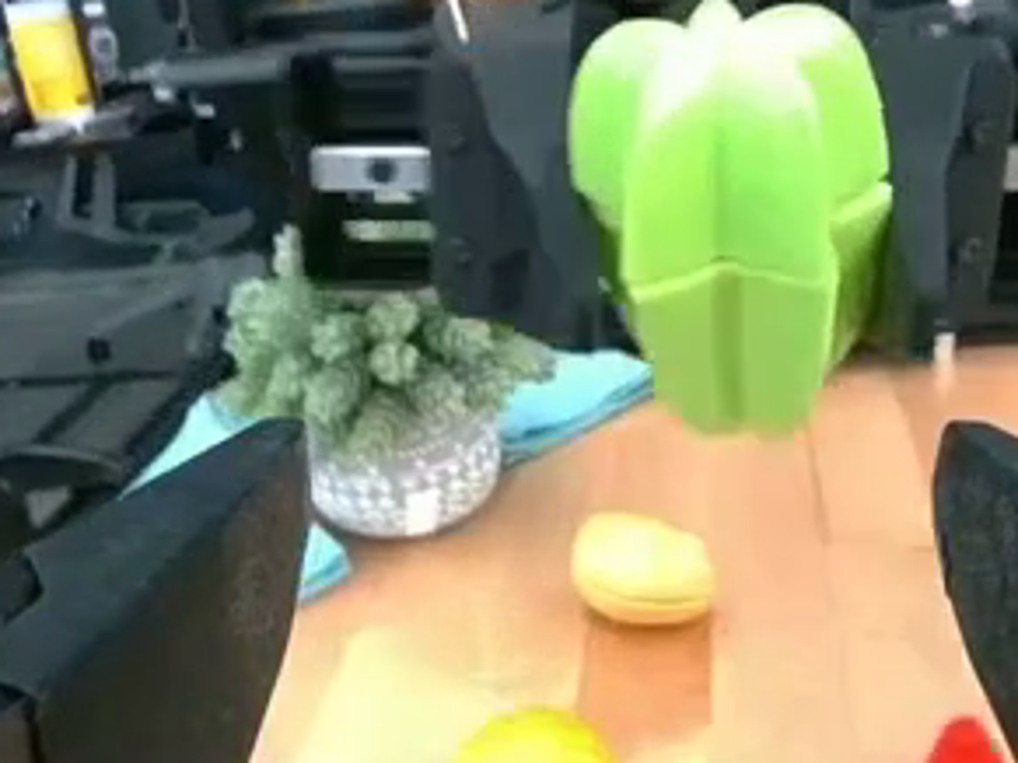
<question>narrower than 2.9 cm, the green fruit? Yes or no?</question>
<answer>No</answer>
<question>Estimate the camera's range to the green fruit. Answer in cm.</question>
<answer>Roughly 16.7 cm.</answer>
